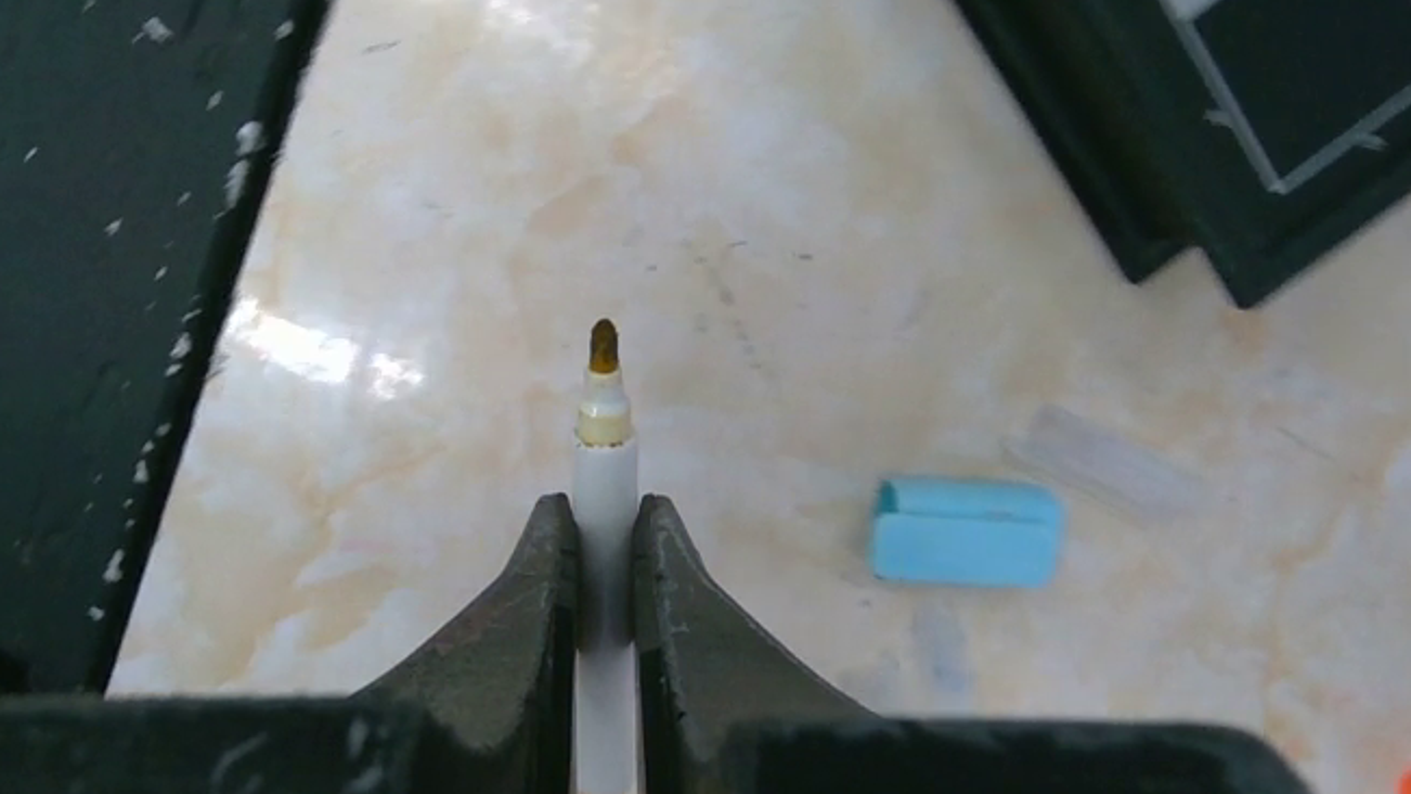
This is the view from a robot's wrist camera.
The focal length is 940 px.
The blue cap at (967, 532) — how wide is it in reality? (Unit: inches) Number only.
0.9

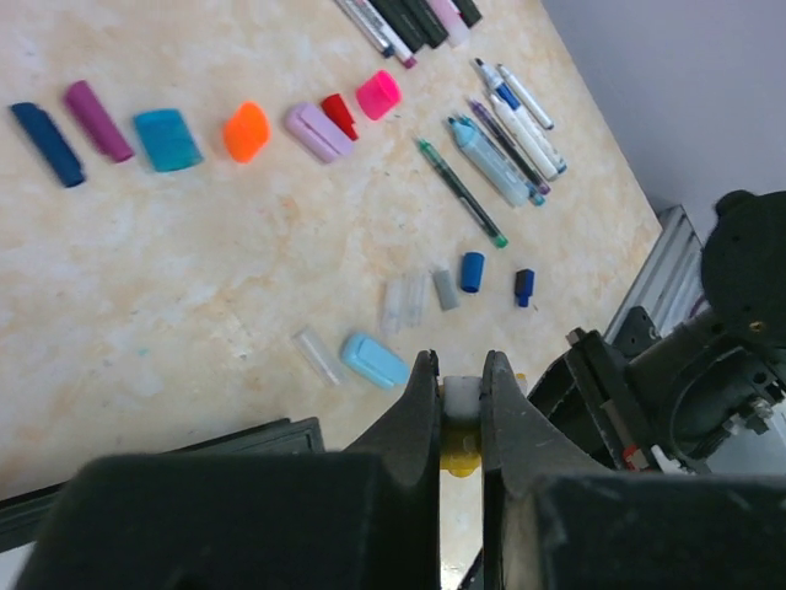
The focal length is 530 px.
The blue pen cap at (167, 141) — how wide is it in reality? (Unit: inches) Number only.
1.0

